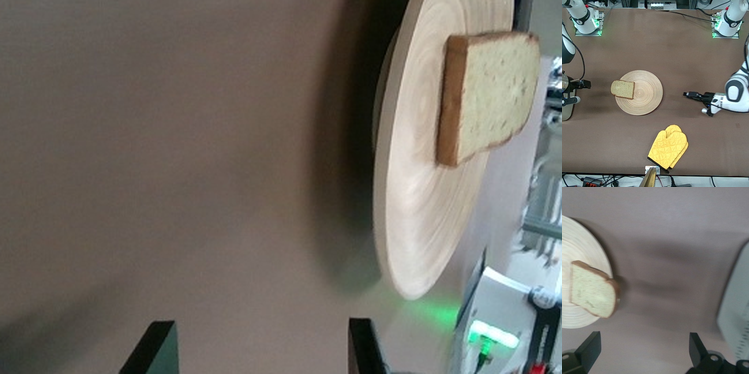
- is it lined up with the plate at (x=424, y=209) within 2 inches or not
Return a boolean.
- False
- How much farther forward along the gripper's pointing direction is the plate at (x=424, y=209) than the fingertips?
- Roughly 10.3 inches.
